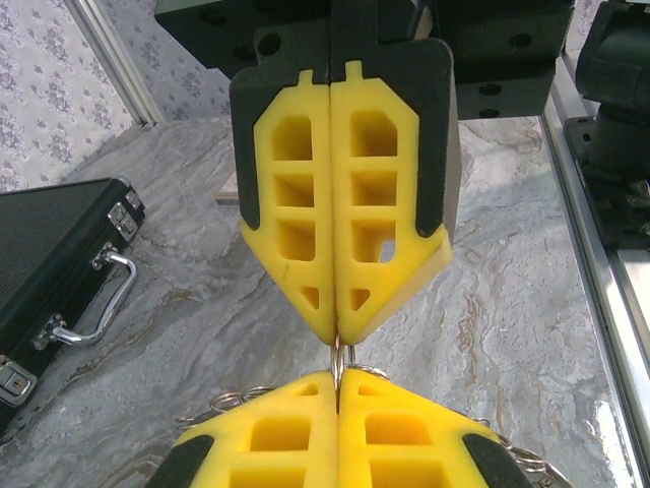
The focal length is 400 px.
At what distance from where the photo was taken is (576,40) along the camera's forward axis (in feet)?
1.883

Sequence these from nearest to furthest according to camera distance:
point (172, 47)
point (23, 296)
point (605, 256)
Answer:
point (605, 256), point (23, 296), point (172, 47)

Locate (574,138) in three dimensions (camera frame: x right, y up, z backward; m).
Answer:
(0.257, 0.111, -0.415)

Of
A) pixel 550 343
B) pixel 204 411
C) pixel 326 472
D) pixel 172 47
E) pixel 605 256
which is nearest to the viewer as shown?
pixel 326 472

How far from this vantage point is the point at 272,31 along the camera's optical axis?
0.097 metres

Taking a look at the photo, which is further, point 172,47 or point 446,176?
point 172,47

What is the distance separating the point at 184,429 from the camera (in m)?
0.286

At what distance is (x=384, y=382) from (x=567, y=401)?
0.725 ft

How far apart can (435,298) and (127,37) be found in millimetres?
749

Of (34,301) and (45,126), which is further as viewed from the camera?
(45,126)

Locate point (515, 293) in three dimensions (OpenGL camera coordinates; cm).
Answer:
(14.4, -3.8, -30.7)

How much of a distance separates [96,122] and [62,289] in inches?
19.25

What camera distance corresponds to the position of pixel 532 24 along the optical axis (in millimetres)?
98

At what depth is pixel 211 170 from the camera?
56.2 cm

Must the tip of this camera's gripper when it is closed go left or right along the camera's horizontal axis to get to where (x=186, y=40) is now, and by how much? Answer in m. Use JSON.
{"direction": "left", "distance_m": 0.041}

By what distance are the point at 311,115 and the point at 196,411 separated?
10.77 inches

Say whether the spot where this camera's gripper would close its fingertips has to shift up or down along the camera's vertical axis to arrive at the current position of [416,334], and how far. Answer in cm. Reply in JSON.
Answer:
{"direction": "down", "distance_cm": 3.3}

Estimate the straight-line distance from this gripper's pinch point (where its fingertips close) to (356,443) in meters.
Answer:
0.031

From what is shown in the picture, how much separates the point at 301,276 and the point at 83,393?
12.88 inches

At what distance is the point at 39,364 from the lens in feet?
1.124

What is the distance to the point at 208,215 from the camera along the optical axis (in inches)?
18.91

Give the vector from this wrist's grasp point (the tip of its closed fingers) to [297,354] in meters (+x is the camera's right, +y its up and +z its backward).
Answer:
(-0.027, -0.051, -0.219)

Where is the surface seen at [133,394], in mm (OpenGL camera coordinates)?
(-158, -121, -317)

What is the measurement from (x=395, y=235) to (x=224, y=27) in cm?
7.0

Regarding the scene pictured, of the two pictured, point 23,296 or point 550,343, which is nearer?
point 550,343

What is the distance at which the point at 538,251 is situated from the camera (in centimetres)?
33.2

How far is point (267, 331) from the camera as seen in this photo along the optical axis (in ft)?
1.095
